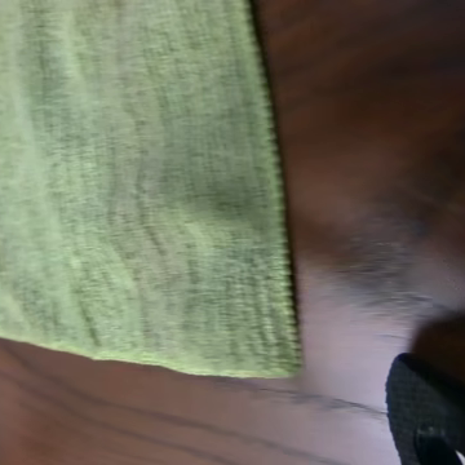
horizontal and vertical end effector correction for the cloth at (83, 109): left: 1.5 in, up: 1.8 in
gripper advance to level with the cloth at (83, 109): 3.7 in
